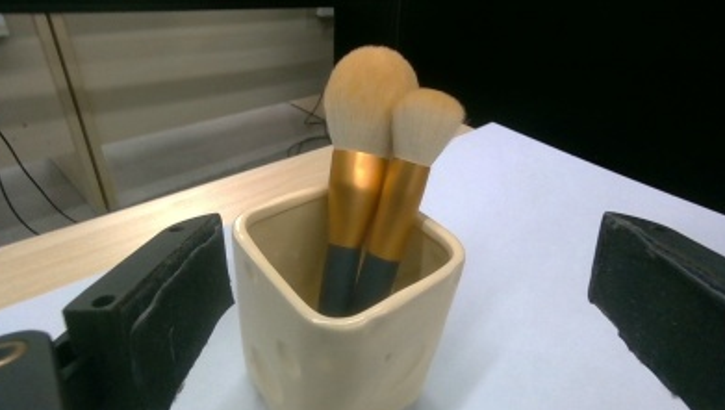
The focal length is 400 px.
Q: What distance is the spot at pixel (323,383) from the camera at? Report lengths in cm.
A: 15.0
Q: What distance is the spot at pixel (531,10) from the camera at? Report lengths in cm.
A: 93.0
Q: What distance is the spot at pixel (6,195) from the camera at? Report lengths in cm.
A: 117.3
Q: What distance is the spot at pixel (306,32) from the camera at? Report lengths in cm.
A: 160.3
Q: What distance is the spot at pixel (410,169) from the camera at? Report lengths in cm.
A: 17.7
